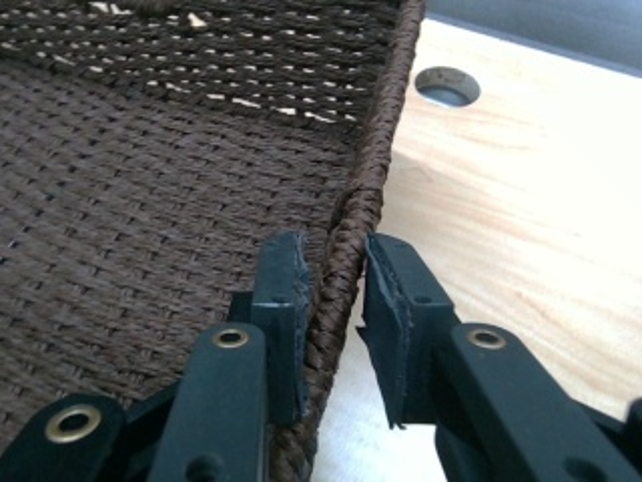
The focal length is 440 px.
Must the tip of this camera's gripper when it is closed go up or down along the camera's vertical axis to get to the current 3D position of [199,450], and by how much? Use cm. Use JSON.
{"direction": "down", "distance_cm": 1.8}

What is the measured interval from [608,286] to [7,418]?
302 mm

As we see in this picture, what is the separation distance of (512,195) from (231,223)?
0.175m

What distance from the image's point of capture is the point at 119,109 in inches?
11.31

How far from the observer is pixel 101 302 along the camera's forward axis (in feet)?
0.679

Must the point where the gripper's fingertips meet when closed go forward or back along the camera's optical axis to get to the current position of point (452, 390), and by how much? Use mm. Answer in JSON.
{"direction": "back", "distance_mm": 45}

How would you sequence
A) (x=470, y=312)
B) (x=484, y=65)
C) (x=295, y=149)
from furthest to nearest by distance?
(x=484, y=65) > (x=295, y=149) > (x=470, y=312)

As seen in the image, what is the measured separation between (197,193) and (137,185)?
3.7 centimetres

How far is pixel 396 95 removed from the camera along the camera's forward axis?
0.173m

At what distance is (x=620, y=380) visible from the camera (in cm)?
21.6

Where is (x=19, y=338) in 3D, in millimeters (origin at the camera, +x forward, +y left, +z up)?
(196, 142, -46)

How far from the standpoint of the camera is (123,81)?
297 millimetres

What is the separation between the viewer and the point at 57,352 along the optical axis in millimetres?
193

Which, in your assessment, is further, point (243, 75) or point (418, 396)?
point (243, 75)

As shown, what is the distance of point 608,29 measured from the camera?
149.8 cm

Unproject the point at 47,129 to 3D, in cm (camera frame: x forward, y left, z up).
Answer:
(27.4, 17.9, 7.3)

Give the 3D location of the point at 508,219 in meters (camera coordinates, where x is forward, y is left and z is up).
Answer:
(0.268, -0.112, 0.013)

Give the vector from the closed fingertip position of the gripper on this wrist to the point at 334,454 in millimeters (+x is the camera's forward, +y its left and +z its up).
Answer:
(78, -3, -87)

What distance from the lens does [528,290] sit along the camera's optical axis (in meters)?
0.242

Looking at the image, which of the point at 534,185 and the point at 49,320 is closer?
the point at 49,320

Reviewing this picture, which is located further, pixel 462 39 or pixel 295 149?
pixel 462 39

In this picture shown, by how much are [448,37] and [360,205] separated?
0.310 meters

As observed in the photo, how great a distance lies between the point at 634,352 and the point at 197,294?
0.219 metres

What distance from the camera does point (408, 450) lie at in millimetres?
193

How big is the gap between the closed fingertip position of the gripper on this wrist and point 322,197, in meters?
0.136

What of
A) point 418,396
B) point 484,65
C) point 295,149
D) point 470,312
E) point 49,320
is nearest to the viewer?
point 418,396

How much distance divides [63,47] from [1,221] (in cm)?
14.0
